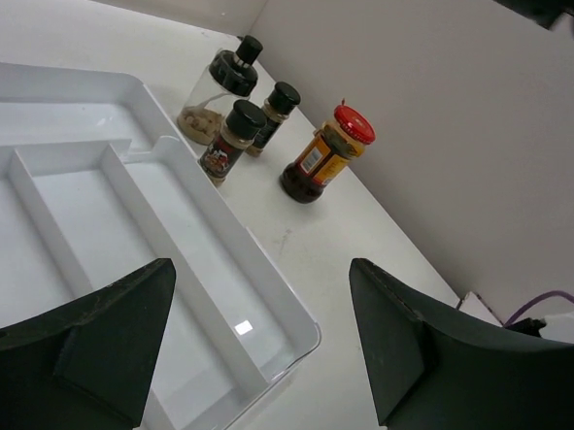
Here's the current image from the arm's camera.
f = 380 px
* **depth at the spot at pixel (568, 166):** 59 cm.
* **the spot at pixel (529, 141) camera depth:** 61 cm.
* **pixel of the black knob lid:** (223, 88)
